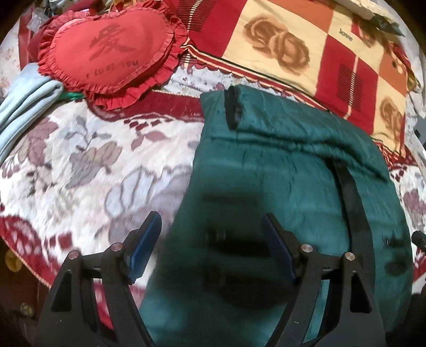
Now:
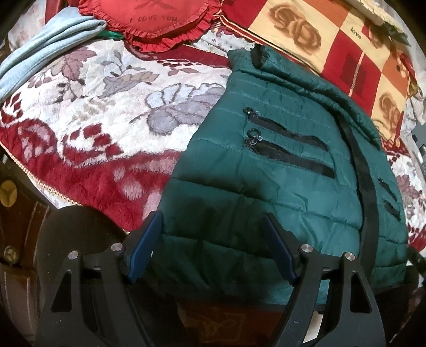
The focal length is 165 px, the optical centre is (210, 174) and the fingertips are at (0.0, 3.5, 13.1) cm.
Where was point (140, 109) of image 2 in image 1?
[102, 217]
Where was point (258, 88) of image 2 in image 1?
[232, 168]
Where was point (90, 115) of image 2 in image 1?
[60, 218]
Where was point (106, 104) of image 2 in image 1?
[72, 204]
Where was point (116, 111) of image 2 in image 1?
[81, 219]
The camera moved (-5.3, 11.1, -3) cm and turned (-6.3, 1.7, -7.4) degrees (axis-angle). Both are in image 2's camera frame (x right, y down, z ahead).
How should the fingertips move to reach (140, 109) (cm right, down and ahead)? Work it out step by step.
Same point in image 1: (102, 217)
Lens distortion: too large to triangulate
Depth ~ 20.6 cm
Right of the camera ~ -9.9 cm
Down from the camera ~ -9.4 cm
Offset = (right, down, depth) - fingertips = (-9.9, -9.4, 20.6) - (0.0, 3.5, 13.1) = (-9.9, -12.9, 7.5) cm
Would closing now pinch that exact spot? no
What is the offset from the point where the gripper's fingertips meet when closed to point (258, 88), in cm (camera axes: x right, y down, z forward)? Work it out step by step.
Same point in image 1: (232, 168)
Lens distortion: too large to triangulate
Depth ~ 21.7 cm
Right of the camera ~ 7.2 cm
Down from the camera ~ -13.1 cm
Offset = (right, down, depth) - fingertips = (7.2, -13.1, 21.7) - (0.0, 3.5, 13.1) = (7.2, -16.6, 8.6) cm
Would closing now pinch that exact spot? no
